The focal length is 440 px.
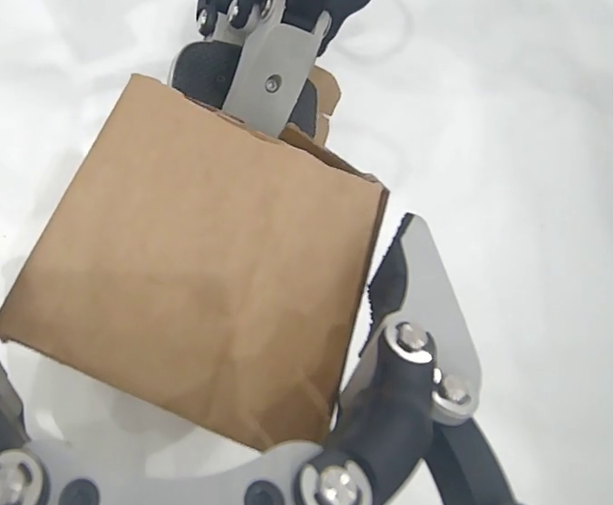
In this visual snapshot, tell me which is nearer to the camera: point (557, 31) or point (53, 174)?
point (53, 174)

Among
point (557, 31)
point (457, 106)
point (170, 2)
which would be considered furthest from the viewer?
point (557, 31)

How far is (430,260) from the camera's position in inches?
4.49

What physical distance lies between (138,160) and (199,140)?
1.8 centimetres

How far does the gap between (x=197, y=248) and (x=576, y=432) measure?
0.702 ft

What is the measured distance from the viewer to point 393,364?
0.292ft

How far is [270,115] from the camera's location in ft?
0.49

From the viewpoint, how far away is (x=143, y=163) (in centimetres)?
10.6

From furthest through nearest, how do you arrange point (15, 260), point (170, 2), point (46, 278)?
1. point (170, 2)
2. point (15, 260)
3. point (46, 278)

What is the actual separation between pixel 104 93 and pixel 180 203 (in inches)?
4.82

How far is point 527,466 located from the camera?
22.4 centimetres

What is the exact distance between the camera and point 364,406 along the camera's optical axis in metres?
0.08

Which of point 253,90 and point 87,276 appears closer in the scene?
point 87,276

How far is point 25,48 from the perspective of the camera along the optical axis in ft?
0.58

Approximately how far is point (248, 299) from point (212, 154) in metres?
0.04

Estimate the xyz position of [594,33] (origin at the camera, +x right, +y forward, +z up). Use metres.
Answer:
(0.212, 0.358, 0.161)

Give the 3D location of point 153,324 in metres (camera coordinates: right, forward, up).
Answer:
(-0.034, 0.096, -0.017)

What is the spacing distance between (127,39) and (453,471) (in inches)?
8.64

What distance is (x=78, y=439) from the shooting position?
0.15 m

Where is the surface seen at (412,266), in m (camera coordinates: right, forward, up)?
(0.023, 0.111, -0.003)

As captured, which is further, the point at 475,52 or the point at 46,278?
the point at 475,52

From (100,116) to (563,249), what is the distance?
9.96 inches

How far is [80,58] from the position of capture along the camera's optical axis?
7.43 inches
